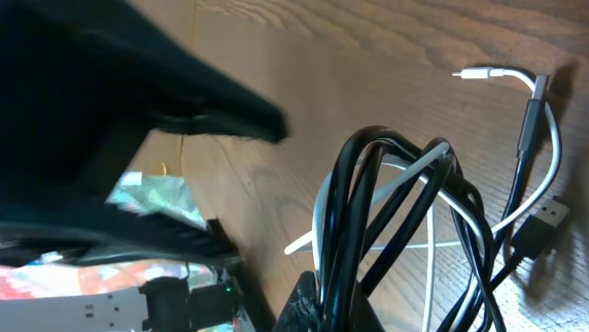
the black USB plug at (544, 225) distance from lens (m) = 0.179
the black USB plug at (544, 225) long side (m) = 0.035
